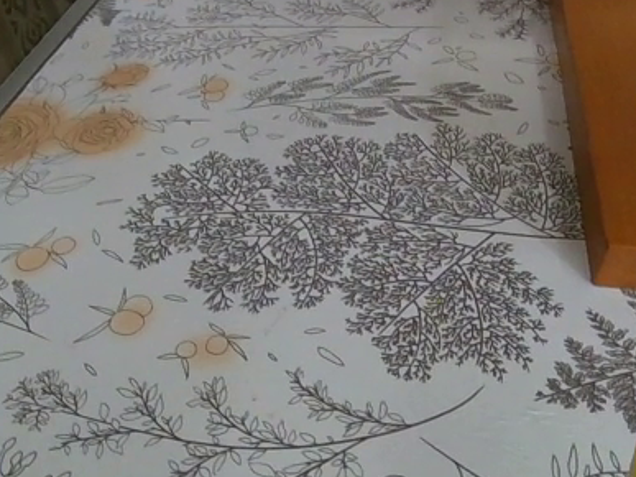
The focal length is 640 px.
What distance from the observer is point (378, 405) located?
170 mm

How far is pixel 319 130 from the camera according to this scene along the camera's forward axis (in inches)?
9.77

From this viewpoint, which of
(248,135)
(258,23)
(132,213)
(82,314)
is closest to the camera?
(82,314)

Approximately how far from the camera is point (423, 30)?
29.0cm

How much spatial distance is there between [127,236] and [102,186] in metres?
0.030

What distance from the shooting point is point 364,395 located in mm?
173

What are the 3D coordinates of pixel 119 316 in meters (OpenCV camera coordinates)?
(-0.062, 0.024, 0.197)

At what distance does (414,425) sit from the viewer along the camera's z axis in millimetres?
166

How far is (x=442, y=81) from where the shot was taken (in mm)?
262

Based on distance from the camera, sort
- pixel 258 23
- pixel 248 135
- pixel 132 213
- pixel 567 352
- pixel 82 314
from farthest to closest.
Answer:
1. pixel 258 23
2. pixel 248 135
3. pixel 132 213
4. pixel 82 314
5. pixel 567 352

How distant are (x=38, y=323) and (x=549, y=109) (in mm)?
197

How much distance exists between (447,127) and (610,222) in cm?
7.9

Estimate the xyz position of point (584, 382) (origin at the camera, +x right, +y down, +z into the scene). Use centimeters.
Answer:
(7.0, 3.8, 17.0)

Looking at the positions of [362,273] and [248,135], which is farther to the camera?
[248,135]

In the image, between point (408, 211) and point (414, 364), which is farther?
point (408, 211)

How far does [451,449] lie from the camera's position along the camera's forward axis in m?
0.161

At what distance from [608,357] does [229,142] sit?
152mm

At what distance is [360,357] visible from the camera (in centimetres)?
18.0

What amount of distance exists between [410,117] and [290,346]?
110 mm

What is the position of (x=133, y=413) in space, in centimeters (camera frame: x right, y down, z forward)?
(-5.1, 4.8, 17.5)

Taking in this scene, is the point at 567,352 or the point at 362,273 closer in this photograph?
the point at 567,352

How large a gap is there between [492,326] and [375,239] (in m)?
0.047

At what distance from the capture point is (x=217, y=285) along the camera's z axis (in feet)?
0.662
